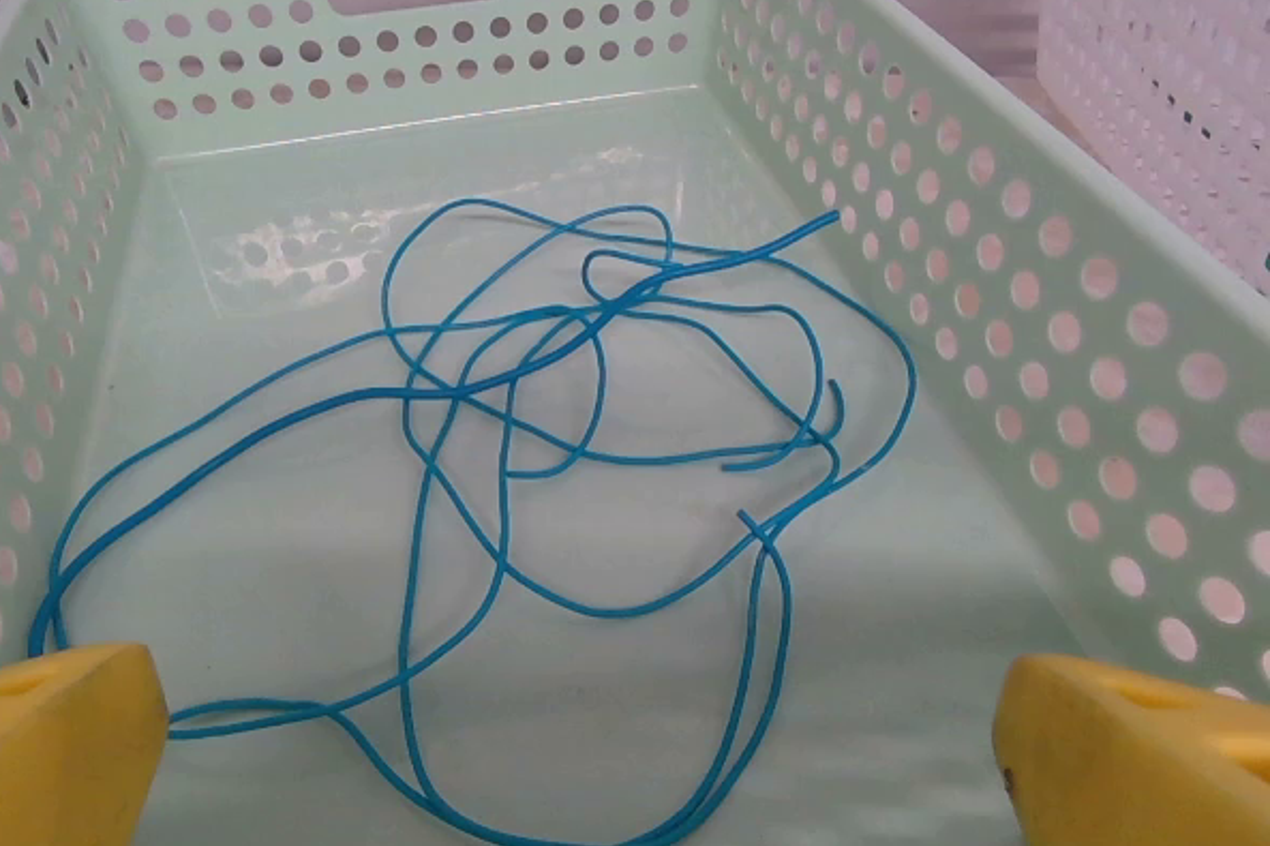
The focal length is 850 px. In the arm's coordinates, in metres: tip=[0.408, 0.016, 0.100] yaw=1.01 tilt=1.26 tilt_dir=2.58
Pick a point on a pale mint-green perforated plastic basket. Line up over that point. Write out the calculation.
Pale mint-green perforated plastic basket: at (168, 174)
Spot straight below the gripper: below the image
Offset right in the image ≈ -0.156 m
Offset up in the image ≈ 0.242 m
Image right, in the arm's axes = (cos(yaw), sin(yaw)) = (cos(1.01), sin(1.01)) = (0.532, 0.847)
Image up, in the arm's axes = (-sin(yaw), cos(yaw)) = (-0.847, 0.532)
Move = offset right × image right + offset up × image up = -0.156 × (0.532, 0.847) + 0.242 × (-0.847, 0.532) = (-0.288, -0.003) m
Goal = tip + move = (0.408, 0.016) + (-0.288, -0.003) = (0.120, 0.013) m
Length of the move = √((-0.288)² + (-0.003)²) = 0.288 m
Already lined up (within 0.02 m)? 0.288 ≥ 0.02, so no
